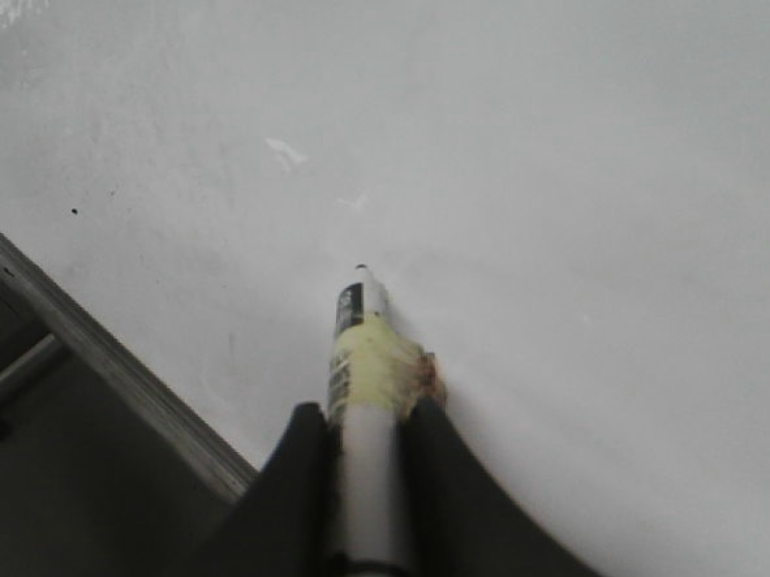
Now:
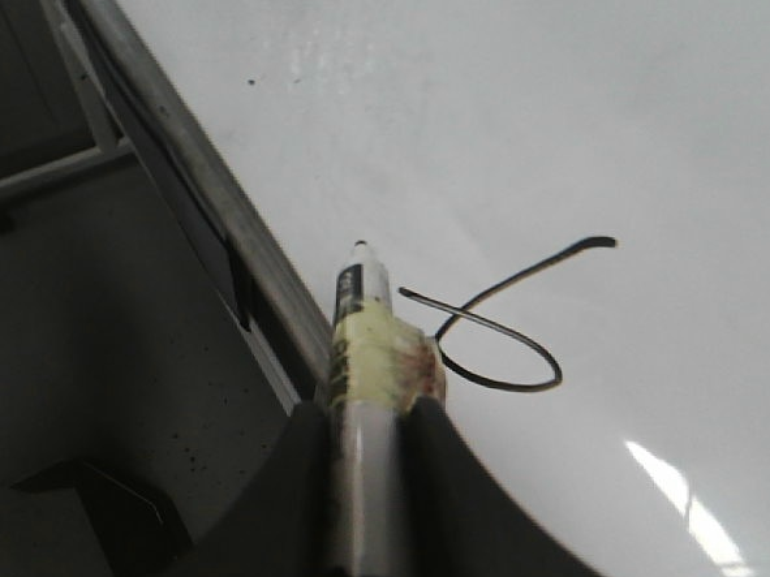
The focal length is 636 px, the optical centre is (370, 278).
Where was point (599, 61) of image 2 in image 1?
[368, 60]
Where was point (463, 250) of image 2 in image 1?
[315, 301]
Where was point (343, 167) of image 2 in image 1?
[179, 261]
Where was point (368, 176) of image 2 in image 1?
[204, 261]
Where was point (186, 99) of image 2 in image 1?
[23, 252]
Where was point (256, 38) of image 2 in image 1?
[65, 167]
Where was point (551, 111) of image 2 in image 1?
[343, 127]
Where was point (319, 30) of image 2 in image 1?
[117, 136]
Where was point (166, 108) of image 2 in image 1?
[6, 268]
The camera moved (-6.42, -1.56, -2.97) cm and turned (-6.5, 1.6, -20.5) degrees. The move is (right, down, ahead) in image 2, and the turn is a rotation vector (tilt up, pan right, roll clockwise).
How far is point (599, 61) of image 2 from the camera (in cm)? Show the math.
Match in image 1: (368, 60)
Lens distortion: small
With the camera's turn undone = (368, 60) rotated by (6.5, -1.6, 20.5) degrees = (443, -12)
Shift in x = 443 - 599 = -156 px
Pixels from centre = 443 - 370 = 73 px
Depth = (focal length · move right - pixels from centre · move ahead) / shift = (636 · (-6.42) - 73 · (-2.97)) / (-156) = (-4083.12 - (-216.81)) / (-156) = -3866.31 / (-156) = 24.8 cm
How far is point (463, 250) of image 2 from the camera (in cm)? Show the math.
Match in image 1: (315, 301)
Lens distortion: small
With the camera's turn undone = (315, 301) rotated by (6.5, -1.6, 20.5) degrees = (305, 206)
Shift in x = 305 - 463 = -158 px
Pixels from centre = 305 - 370 = -65 px
Depth = (focal length · move right - pixels from centre · move ahead) / shift = (636 · (-6.42) - (-65) · (-2.97)) / (-158) = (-4083.12 - 193.05) / (-158) = -4276.17 / (-158) = 27.1 cm
